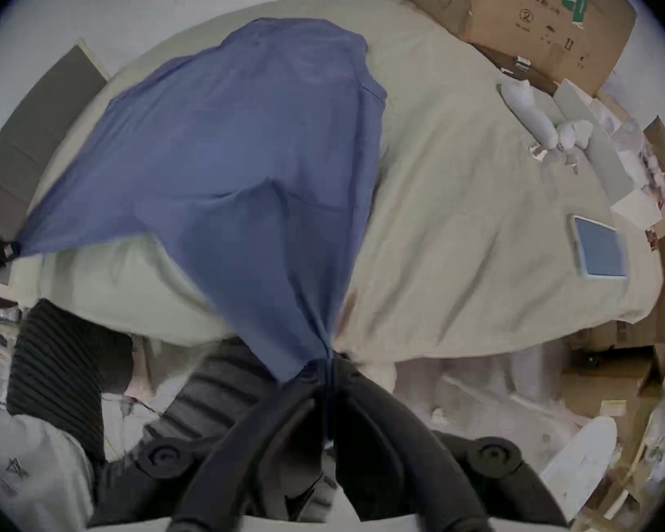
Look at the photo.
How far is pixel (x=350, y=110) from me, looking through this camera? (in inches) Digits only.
7.9

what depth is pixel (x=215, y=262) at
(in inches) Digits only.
6.9

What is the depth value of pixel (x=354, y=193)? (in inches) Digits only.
7.2

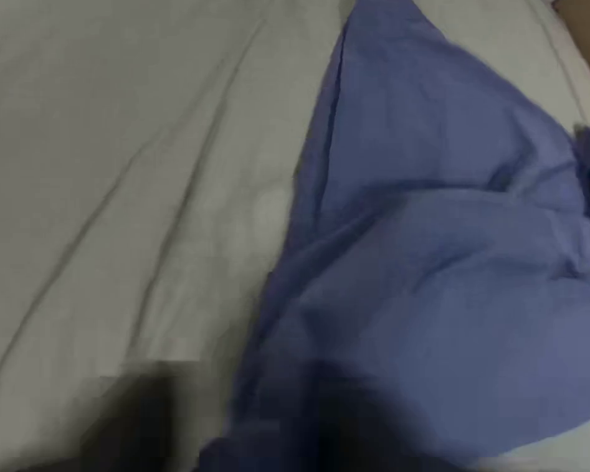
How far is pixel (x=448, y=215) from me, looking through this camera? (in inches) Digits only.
6.9

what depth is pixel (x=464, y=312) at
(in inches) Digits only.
6.7

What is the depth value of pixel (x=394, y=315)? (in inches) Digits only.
5.9

